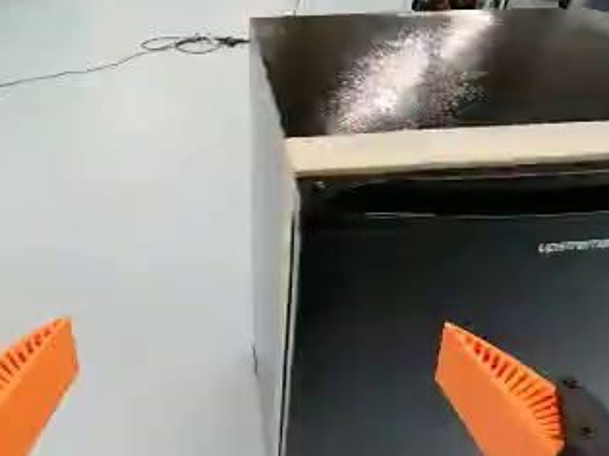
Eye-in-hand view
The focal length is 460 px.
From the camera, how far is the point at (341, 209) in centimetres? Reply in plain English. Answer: The camera sees the point at (341, 209) at a depth of 35 centimeters.
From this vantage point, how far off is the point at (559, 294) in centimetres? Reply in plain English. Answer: From the lens, the point at (559, 294) is about 46 centimeters away.
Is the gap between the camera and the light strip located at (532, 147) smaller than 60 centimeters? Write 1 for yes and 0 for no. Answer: 1
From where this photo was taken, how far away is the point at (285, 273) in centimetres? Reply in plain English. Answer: The camera is separated from the point at (285, 273) by 44 centimeters.
